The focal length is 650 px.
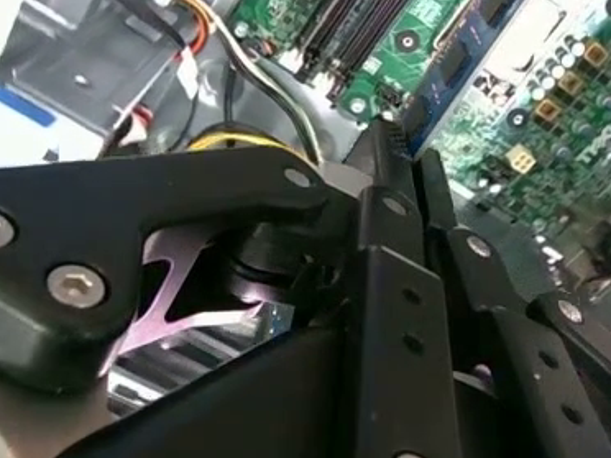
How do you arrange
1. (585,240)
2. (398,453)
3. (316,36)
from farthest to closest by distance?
(585,240) > (316,36) > (398,453)

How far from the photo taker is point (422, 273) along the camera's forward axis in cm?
10.2

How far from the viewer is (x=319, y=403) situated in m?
0.079

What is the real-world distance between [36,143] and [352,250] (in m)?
0.133

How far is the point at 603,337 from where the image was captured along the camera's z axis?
0.117 meters

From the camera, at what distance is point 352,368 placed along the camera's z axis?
0.080m

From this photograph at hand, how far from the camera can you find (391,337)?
8.4 cm

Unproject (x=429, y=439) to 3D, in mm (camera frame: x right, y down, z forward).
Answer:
(14, 23, 71)

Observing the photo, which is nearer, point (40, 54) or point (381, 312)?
point (381, 312)

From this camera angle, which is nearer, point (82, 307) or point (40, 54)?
point (82, 307)

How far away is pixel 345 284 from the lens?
0.102 m

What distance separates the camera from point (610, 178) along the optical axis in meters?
0.360

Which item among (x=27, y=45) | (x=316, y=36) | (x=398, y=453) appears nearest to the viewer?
(x=398, y=453)

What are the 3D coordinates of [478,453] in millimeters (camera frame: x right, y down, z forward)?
(22, 29, 83)

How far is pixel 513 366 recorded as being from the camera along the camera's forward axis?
91 mm

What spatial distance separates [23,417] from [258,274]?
0.049 metres

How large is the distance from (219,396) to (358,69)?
0.922ft

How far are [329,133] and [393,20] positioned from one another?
7.6cm

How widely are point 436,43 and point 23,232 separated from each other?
0.279 metres

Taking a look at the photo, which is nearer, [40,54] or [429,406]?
[429,406]

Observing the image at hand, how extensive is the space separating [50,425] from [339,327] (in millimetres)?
39

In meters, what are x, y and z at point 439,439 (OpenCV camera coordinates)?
(0.015, 0.023, 0.072)

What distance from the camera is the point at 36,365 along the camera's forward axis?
0.072m
